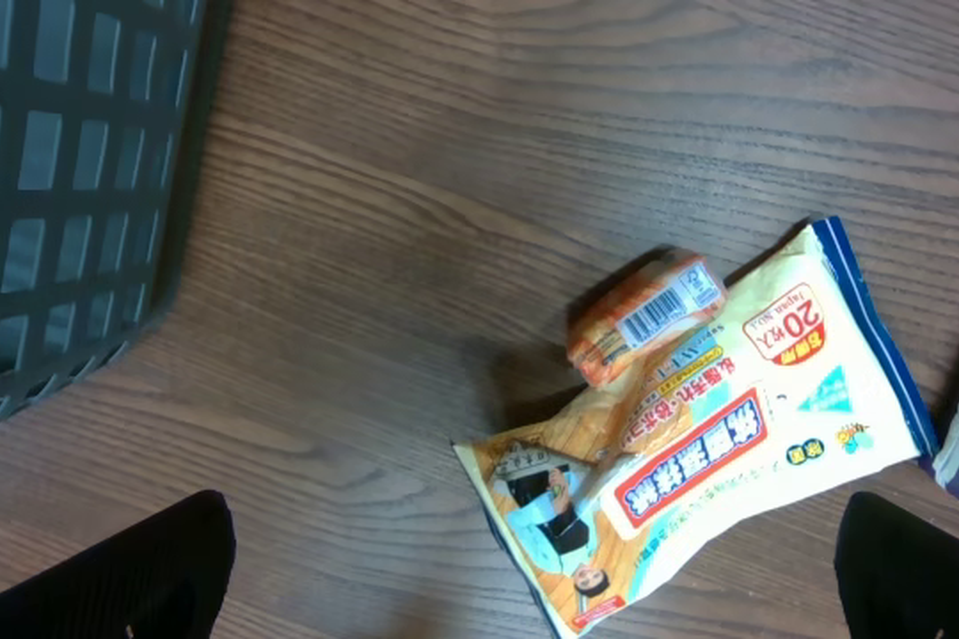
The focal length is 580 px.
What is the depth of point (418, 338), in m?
0.32
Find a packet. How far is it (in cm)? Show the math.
Location: (760, 407)
Edge pixels: (488, 516), (877, 316)
Size in pixels = √((877 − 488)² + (516 − 316)²) = 437 px
Real size ≈ 21.6 cm
Depth = focal length × real size ÷ size in pixels = 580 × 21.6 ÷ 437 = 28.7 cm
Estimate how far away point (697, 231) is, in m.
0.30
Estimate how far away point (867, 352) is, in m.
0.28
